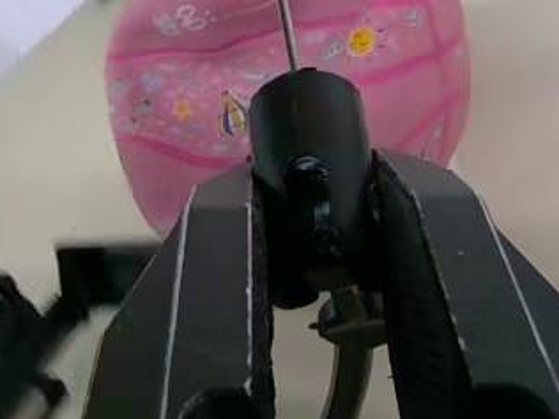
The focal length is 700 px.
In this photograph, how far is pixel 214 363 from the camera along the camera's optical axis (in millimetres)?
62

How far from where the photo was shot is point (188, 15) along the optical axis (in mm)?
305

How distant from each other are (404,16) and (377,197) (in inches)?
6.80

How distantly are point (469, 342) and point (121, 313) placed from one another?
0.03m

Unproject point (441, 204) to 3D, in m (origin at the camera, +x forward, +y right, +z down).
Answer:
(0.078, 0.018, -0.001)

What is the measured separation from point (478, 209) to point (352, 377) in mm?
43

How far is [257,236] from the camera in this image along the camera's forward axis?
0.08m

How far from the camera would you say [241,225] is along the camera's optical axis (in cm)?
7.7

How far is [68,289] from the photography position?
0.22m

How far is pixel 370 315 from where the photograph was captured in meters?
0.09

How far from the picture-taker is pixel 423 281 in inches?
2.85

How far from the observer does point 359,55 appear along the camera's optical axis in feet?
0.81

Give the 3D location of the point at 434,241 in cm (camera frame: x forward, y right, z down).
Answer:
(7.2, 1.6, 0.3)

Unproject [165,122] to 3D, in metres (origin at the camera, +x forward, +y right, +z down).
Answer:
(0.320, -0.053, -0.041)

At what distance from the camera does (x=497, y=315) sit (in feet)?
0.22
